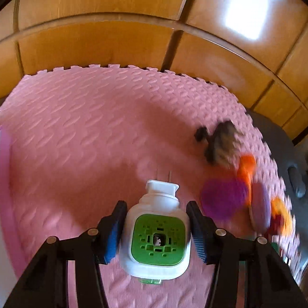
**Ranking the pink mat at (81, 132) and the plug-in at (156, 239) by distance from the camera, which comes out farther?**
The pink mat.

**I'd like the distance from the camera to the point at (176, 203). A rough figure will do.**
105 mm.

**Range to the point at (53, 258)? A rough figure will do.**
45 mm.

